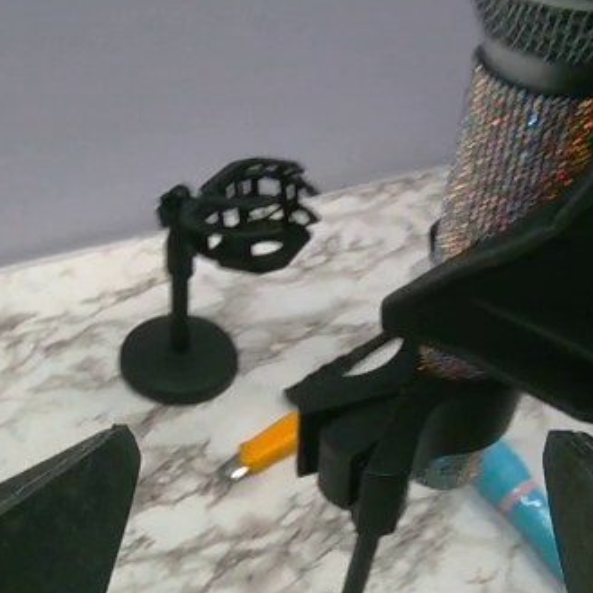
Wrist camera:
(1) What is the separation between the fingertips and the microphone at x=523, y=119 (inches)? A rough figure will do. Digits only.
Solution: 4
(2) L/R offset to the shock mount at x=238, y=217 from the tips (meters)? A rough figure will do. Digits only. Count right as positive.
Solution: -0.09
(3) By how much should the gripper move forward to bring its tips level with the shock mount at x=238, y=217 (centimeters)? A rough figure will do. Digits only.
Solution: 33
